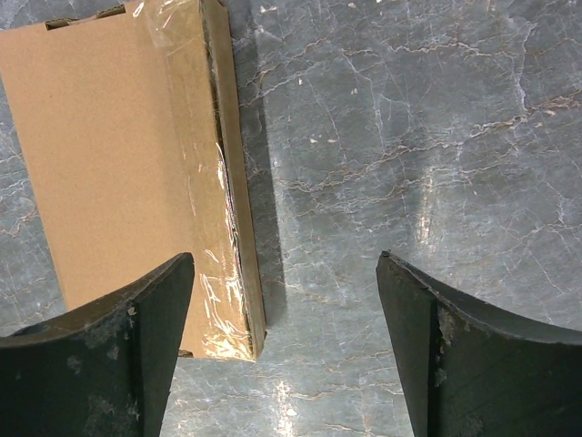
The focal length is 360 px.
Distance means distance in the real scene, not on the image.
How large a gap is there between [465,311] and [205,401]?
245 mm

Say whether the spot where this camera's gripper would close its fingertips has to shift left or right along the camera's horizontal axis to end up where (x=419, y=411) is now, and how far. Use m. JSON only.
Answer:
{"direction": "right", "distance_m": 0.041}

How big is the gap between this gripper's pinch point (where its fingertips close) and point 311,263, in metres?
0.076

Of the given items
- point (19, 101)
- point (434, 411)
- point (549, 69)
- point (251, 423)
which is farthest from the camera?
point (251, 423)

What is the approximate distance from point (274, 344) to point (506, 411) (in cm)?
19.3

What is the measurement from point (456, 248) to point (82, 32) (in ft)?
0.760

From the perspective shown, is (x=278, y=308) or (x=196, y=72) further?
(x=278, y=308)

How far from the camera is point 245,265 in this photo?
0.660 ft

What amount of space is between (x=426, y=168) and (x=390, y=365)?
0.128m

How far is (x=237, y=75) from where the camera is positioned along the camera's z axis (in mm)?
203

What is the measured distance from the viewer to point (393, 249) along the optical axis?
210 mm

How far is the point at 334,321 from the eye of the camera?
23.0 cm

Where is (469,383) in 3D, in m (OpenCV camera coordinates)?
(0.039, 0.035, 0.076)

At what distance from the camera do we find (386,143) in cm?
19.5

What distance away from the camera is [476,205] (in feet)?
0.633

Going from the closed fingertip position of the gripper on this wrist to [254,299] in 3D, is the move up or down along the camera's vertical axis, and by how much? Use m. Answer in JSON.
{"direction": "down", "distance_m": 0.030}

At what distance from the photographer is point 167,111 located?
181 millimetres

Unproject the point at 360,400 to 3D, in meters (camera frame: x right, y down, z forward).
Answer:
(0.049, 0.124, 0.241)

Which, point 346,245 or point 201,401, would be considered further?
point 201,401

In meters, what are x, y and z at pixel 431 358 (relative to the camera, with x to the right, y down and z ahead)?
(0.038, 0.038, 0.095)

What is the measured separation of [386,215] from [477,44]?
9.7 cm

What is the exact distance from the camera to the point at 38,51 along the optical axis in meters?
0.190

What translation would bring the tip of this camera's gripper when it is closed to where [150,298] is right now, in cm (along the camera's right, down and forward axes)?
(-3.8, 0.5, -4.6)

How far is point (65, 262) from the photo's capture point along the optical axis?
22.6cm

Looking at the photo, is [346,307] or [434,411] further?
[346,307]

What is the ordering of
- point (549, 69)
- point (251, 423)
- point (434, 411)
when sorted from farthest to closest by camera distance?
point (251, 423) → point (549, 69) → point (434, 411)

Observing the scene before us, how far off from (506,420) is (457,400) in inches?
0.58
